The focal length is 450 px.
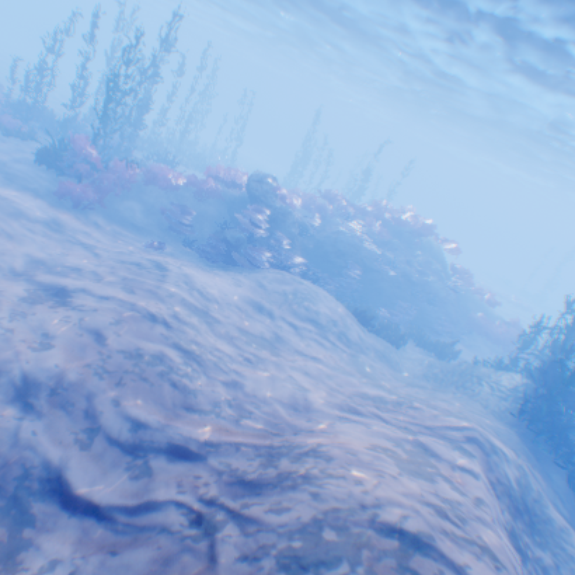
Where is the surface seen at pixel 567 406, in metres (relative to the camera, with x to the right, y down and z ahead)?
(7.68, 3.26, 14.00)

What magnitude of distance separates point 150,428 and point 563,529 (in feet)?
25.1

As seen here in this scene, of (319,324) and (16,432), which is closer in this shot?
(16,432)

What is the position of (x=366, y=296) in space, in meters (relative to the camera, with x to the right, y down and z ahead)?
(3.66, 0.38, 22.46)

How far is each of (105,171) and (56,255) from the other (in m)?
7.10

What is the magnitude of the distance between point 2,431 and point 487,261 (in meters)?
79.4

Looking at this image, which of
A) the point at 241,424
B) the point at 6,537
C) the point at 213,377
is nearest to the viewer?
the point at 6,537

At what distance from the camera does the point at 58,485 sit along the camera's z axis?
18.4ft

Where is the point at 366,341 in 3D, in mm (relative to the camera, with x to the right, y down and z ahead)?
(2640, 1840, 16330)

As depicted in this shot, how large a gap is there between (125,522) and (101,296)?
5604 mm

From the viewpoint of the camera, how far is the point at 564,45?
57.9 feet

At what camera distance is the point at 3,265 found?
1026cm

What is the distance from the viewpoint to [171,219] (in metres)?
17.9

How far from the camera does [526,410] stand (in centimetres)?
1361

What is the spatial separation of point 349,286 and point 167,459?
52.1 feet

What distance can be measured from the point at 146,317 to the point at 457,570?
6.97 m

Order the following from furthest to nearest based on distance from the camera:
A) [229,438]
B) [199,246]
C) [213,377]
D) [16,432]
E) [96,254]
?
[199,246], [96,254], [213,377], [229,438], [16,432]

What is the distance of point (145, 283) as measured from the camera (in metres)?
11.2

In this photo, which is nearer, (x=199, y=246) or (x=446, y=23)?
(x=199, y=246)

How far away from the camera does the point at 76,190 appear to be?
52.1 feet

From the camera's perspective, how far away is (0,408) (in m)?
6.15

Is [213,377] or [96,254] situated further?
[96,254]

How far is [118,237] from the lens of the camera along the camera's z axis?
15.5m
